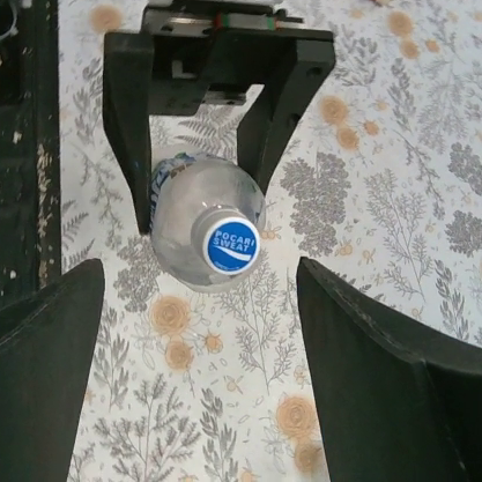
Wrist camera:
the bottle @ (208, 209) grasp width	6.2cm
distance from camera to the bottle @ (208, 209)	23.2cm
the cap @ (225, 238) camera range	21.4cm
